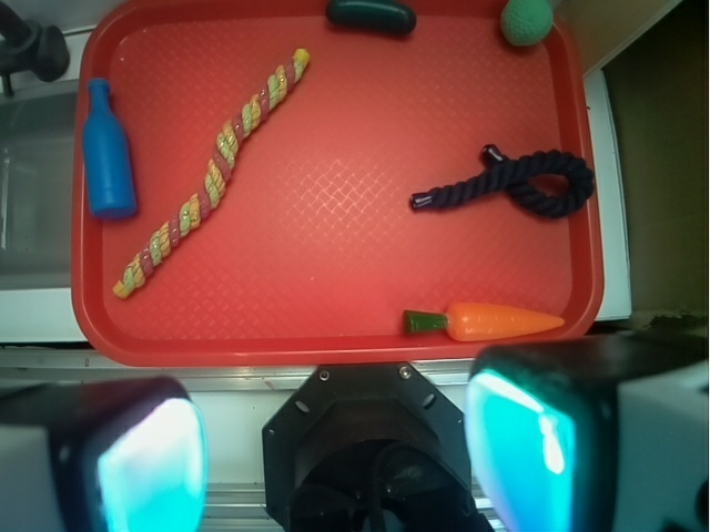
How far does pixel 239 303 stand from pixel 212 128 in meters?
0.144

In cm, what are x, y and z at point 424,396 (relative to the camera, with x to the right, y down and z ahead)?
(6.6, 9.5, 27.5)

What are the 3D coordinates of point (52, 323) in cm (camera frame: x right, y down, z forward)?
(-24.3, 4.4, 29.7)

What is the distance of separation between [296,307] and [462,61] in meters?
0.247

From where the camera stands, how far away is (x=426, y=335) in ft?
0.935

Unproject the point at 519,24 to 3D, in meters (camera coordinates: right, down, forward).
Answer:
(0.147, -0.198, 0.276)

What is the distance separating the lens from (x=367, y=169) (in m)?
0.294

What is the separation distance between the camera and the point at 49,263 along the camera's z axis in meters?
0.299

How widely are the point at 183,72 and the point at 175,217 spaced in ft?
0.409

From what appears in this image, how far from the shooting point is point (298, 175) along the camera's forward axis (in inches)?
11.54

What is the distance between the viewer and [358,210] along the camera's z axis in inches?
11.52

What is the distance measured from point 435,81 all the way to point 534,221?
0.465 ft

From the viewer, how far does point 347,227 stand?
292 millimetres

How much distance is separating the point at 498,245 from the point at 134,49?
13.72 inches

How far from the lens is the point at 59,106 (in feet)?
0.993

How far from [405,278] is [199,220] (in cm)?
16.9

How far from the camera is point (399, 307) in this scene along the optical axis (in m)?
0.289

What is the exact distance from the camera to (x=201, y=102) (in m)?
0.294
